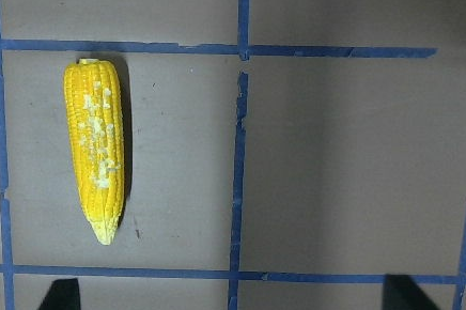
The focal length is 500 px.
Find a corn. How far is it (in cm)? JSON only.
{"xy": [90, 82], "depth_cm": 43.8}
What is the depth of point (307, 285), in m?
0.525
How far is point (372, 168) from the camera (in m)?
0.497
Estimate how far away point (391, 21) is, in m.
0.467
